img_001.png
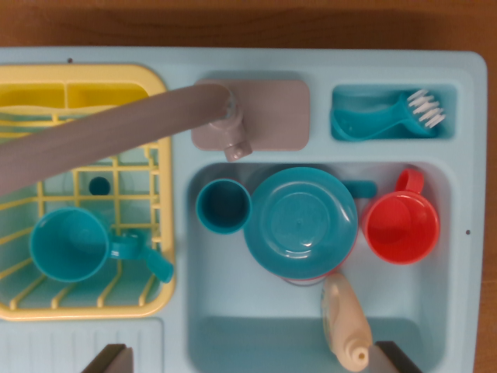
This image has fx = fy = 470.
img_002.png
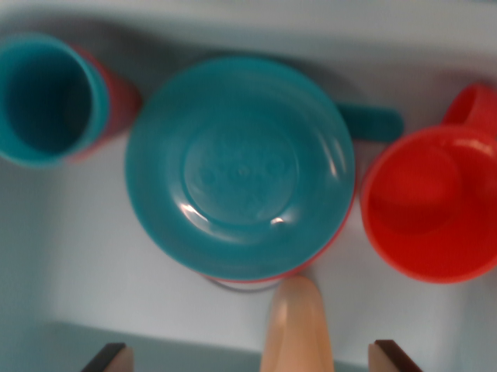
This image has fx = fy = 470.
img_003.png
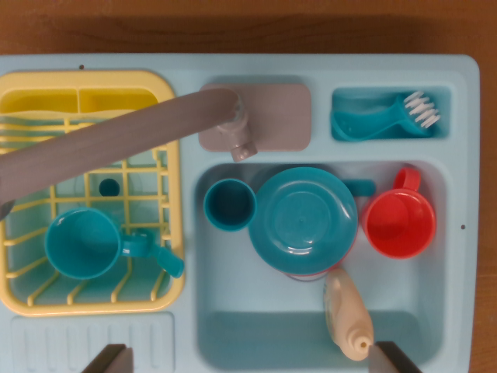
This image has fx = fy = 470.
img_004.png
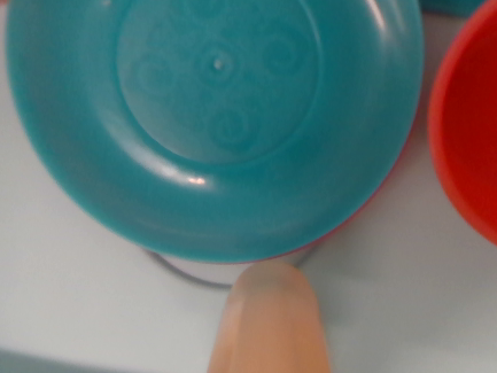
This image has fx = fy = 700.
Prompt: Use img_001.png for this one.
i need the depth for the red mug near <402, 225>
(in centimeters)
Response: 33.8 centimetres.

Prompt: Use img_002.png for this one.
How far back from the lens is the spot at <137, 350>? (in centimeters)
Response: 23.3 centimetres.

